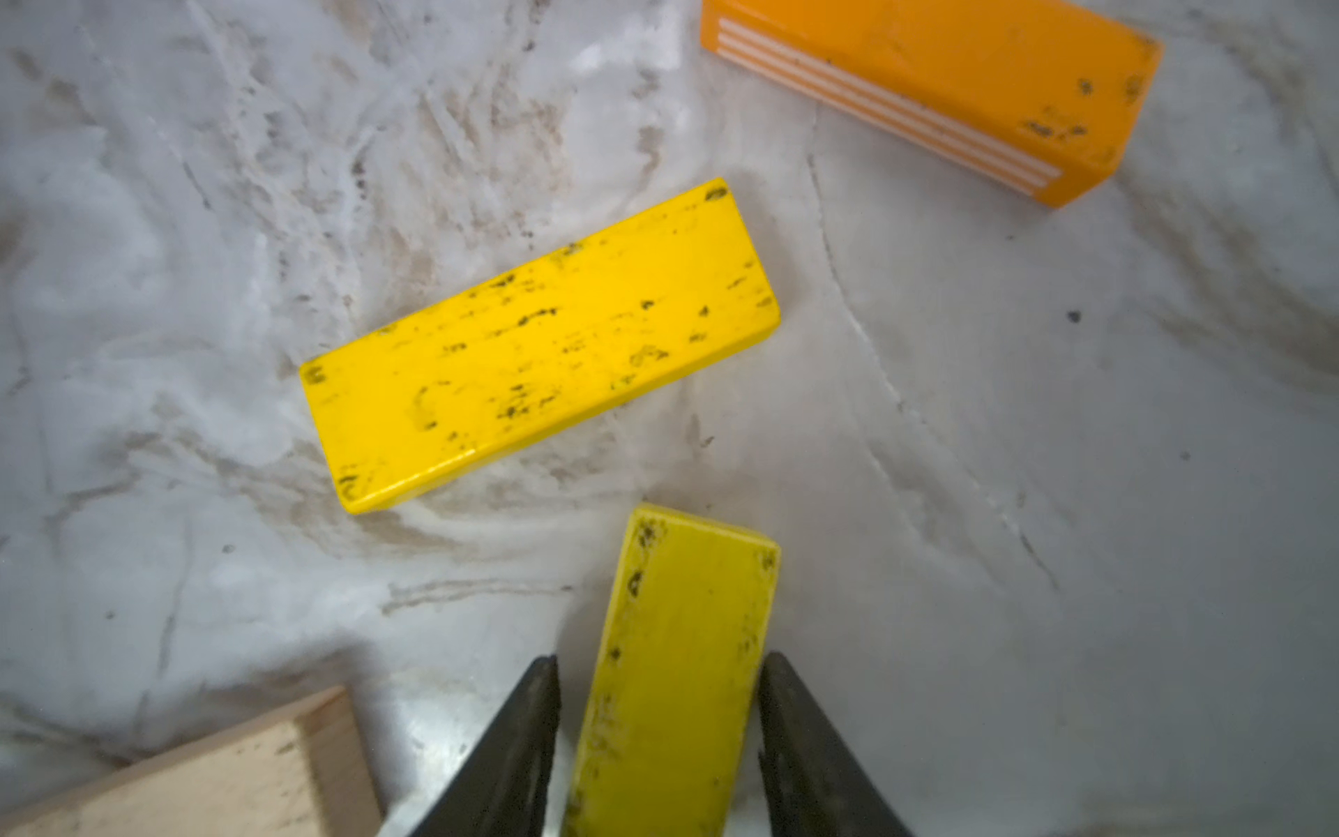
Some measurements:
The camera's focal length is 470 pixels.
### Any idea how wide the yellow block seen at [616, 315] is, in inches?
I'd put it at 1.2 in.

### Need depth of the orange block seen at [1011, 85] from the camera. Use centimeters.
9.1 cm.

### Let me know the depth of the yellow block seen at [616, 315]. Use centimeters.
9.0 cm.

